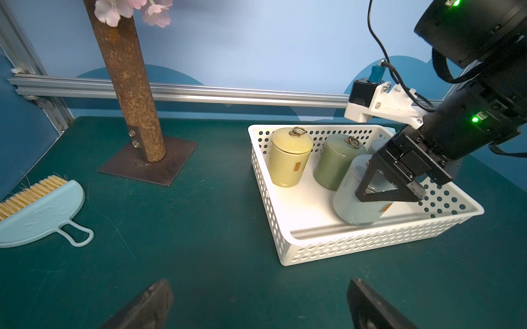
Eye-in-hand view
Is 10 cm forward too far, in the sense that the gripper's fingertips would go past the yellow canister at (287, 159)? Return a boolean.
false
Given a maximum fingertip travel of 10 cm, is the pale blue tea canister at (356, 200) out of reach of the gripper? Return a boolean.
true
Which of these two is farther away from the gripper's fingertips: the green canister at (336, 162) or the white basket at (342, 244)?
the green canister
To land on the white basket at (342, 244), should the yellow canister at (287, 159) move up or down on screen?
down
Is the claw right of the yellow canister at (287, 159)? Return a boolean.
false
